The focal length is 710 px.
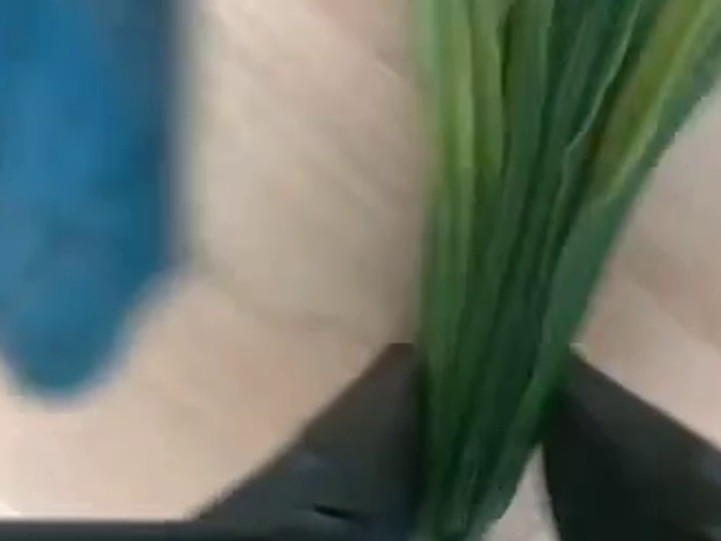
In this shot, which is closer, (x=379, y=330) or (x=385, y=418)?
(x=385, y=418)

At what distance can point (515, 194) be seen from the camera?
86 mm

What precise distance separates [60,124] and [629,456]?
85 millimetres

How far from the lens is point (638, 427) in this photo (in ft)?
0.252

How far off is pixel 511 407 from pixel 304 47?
0.175 ft

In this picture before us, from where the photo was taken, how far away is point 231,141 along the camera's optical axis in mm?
98

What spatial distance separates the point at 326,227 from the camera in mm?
99

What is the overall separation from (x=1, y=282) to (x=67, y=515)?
0.037 m

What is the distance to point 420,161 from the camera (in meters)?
0.094

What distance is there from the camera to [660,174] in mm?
92

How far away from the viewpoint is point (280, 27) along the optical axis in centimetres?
9.2

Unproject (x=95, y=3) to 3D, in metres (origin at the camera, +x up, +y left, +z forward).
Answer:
(0.036, 0.035, 0.098)

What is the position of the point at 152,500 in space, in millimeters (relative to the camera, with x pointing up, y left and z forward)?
(-35, 31, 111)

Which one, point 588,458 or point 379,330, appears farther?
point 379,330

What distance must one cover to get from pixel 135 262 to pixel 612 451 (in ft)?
0.223

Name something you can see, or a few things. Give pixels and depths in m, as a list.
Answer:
- green stems [504,201]: 0.086 m

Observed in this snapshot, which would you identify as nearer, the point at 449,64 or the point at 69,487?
the point at 449,64

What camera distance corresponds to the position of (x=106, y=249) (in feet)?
0.337
